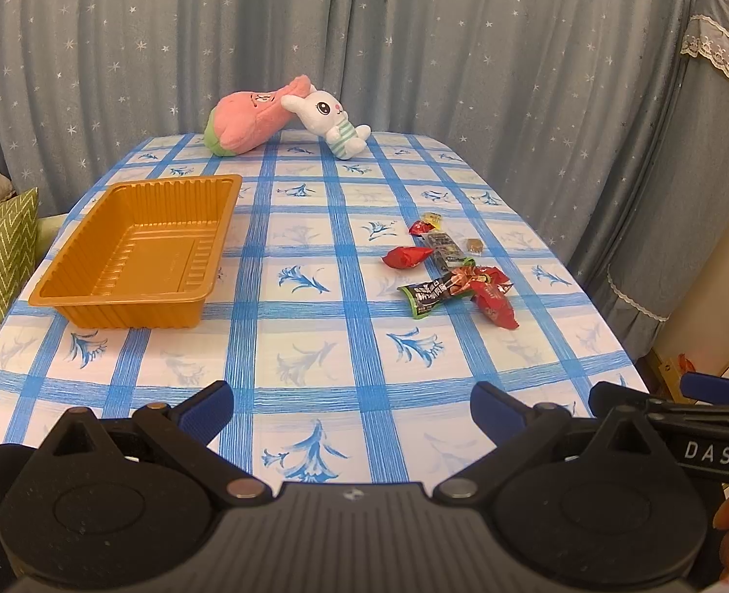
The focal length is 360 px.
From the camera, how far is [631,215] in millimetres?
1192

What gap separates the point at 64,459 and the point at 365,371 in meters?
0.296

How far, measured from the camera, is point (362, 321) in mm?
387

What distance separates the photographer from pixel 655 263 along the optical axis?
1027 millimetres

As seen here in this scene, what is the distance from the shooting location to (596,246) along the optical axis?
1.336 metres

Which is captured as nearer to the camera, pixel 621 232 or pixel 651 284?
pixel 651 284

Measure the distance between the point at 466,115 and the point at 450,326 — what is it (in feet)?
2.736

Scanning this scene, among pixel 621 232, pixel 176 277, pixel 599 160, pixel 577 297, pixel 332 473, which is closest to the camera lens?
pixel 332 473

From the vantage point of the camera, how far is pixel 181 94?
2.521 ft

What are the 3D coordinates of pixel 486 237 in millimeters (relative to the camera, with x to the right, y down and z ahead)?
(195, -93, 554)

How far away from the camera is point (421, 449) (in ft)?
0.925

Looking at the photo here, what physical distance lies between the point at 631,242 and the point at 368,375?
4.467ft

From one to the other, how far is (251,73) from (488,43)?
2.213ft

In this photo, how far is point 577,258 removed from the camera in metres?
1.423

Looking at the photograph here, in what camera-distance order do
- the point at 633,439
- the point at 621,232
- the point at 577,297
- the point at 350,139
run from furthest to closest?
the point at 621,232, the point at 350,139, the point at 577,297, the point at 633,439

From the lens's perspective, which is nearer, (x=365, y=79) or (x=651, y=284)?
(x=365, y=79)

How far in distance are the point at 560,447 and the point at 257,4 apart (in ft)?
3.501

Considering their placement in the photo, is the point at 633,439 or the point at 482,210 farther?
the point at 482,210

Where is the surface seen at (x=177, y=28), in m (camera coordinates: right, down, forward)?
(-0.466, -0.678, 0.637)

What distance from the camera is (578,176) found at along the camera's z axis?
110.3 cm

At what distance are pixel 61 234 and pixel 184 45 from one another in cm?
60.4

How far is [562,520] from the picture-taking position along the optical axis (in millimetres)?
46

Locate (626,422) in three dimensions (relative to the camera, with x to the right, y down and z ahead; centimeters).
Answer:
(6.9, 3.3, 7.2)
